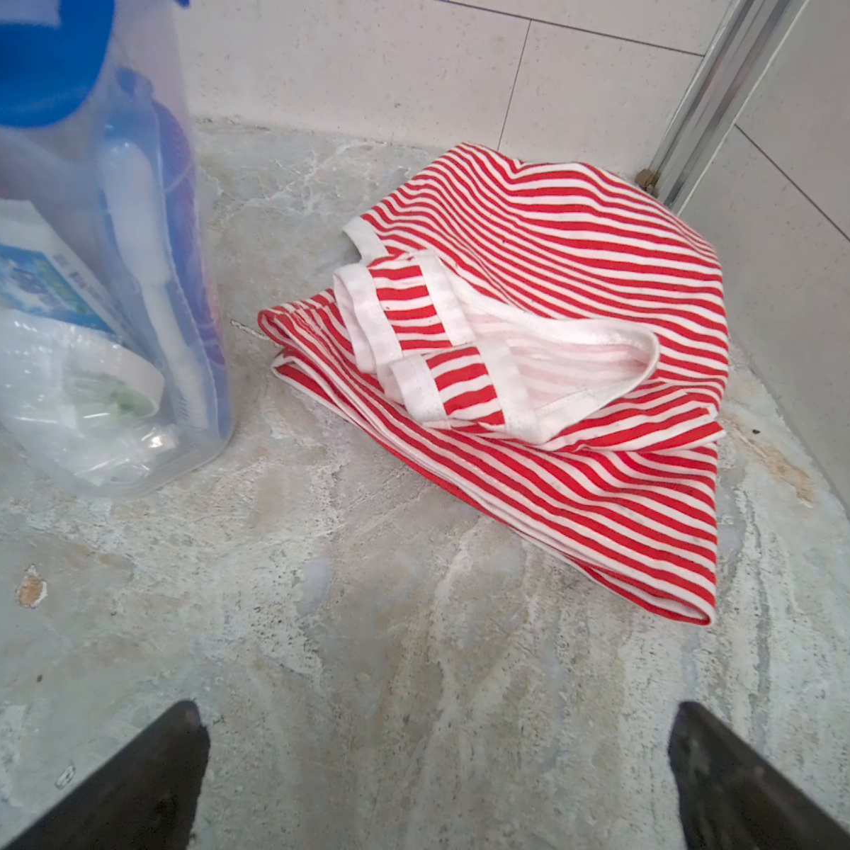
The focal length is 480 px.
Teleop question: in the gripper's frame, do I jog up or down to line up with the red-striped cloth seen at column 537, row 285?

Shift up.

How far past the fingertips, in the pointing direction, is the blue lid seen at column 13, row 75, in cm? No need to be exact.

I'd say 4 centimetres.

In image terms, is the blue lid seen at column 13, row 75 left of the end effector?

Yes

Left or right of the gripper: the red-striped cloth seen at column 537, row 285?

Looks like right.

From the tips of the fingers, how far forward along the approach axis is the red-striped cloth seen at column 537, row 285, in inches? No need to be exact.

9 inches in the pointing direction.

